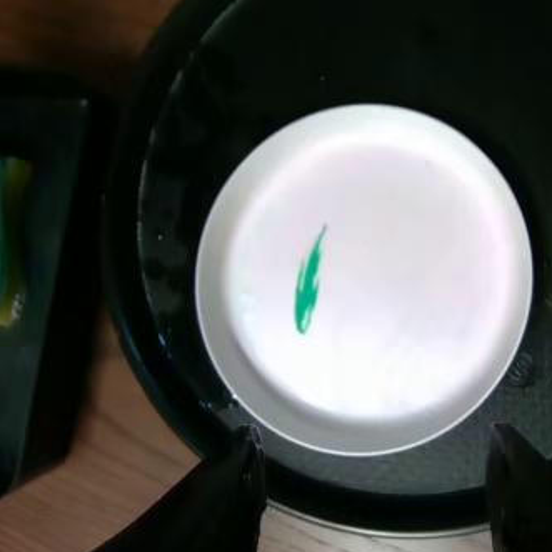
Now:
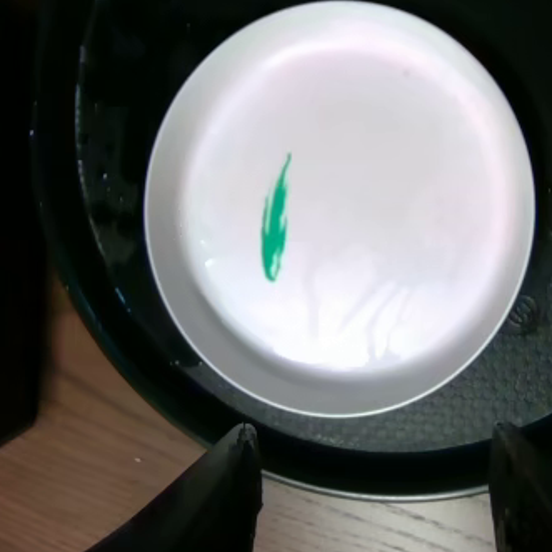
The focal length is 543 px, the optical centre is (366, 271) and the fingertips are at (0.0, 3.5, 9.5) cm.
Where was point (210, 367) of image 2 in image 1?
[243, 407]
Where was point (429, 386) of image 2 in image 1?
[437, 430]
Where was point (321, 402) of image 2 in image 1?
[338, 442]
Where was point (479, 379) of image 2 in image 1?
[482, 427]
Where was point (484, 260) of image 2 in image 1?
[488, 321]
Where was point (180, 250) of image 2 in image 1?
[223, 303]
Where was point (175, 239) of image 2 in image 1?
[219, 293]
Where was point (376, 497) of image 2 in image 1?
[382, 534]
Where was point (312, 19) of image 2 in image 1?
[350, 118]
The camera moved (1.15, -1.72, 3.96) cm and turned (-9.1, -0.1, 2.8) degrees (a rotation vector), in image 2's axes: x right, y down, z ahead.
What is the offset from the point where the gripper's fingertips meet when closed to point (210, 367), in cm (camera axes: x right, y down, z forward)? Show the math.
Same point in image 1: (243, 407)
Lens distortion: small
Corrected for the turn = (243, 407) rotated by (9.1, 0.1, -2.8) degrees = (252, 324)
Shift in y = 324 − 367 = -43 px
Pixels from centre = 324 − 271 = 53 px
Depth = (focal length × move down − pixels from centre × move ahead) ÷ shift = (543 × (-1.72) − 53 × 3.96) ÷ (-43) = (-933.96 − 209.88) ÷ (-43) = -1143.84 ÷ (-43) = 26.6 cm
Right of the camera = (x − centre x) × depth ÷ focal length = (210 − 366) × 26.6 ÷ 543 = -7.6 cm
Down from the camera = (y − centre y) × depth ÷ focal length = (367 − 271) × 26.6 ÷ 543 = 4.7 cm
From the fingertips = (right, down, depth) − fingertips = (-7.6, 4.7, 26.6) − (0.0, 3.5, 9.5) = (-7.6, 1.2, 17.1) cm
Between the fingers? no
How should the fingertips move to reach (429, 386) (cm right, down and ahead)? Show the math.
Same point in image 1: (437, 430)
Lens distortion: small
Corrected for the turn = (437, 430) rotated by (9.1, 0.1, -2.8) degrees = (441, 336)
Shift in y = 336 − 386 = -50 px
Pixels from centre = 336 − 271 = 65 px
Depth = (focal length × move down − pixels from centre × move ahead) ÷ shift = (543 × (-1.72) − 65 × 3.96) ÷ (-50) = (-933.96 − 257.4) ÷ (-50) = -1191.36 ÷ (-50) = 23.8 cm
Right of the camera = (x − centre x) × depth ÷ focal length = (429 − 366) × 23.8 ÷ 543 = 2.8 cm
Down from the camera = (y − centre y) × depth ÷ focal length = (386 − 271) × 23.8 ÷ 543 = 5.0 cm
From the fingertips = (right, down, depth) − fingertips = (2.8, 5.0, 23.8) − (0.0, 3.5, 9.5) = (2.8, 1.5, 14.3) cm
Between the fingers? no
